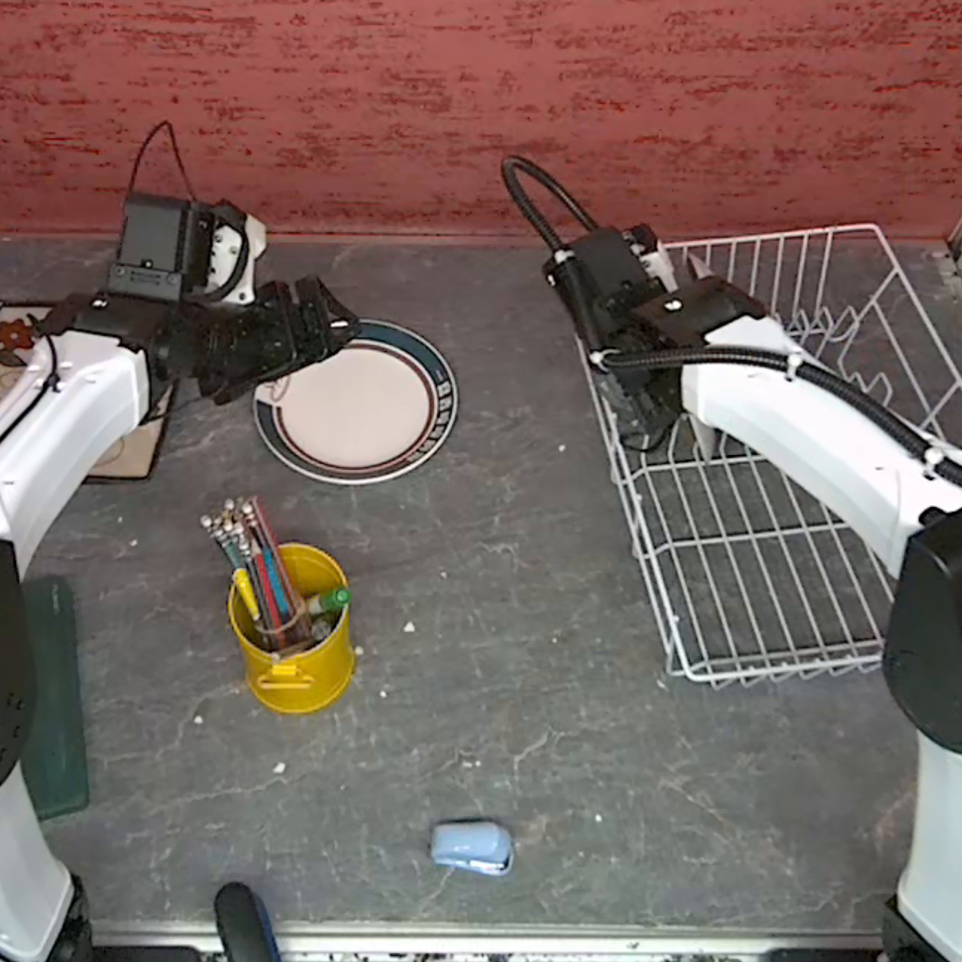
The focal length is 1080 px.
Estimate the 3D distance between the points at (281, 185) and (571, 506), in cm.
49.0
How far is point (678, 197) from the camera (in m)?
1.235
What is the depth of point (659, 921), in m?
0.798
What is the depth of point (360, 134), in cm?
117.0
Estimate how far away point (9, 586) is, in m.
0.489
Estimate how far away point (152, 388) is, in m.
0.667
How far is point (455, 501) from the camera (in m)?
1.034
